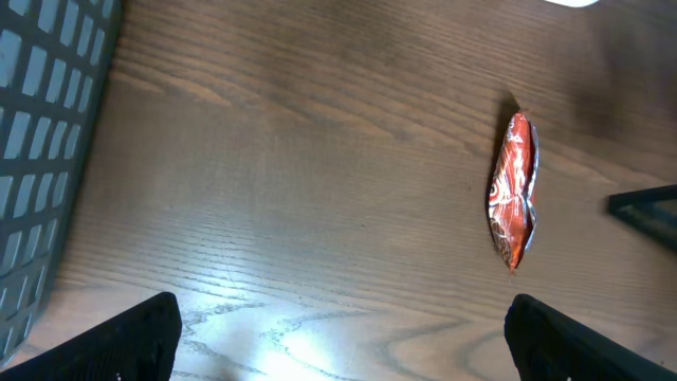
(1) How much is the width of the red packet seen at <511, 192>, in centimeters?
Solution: Best guess: 4.4 centimeters.
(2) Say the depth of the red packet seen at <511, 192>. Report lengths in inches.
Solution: The red packet seen at <511, 192> sits about 14.3 inches away.
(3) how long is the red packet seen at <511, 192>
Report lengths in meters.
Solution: Somewhere around 0.172 meters.
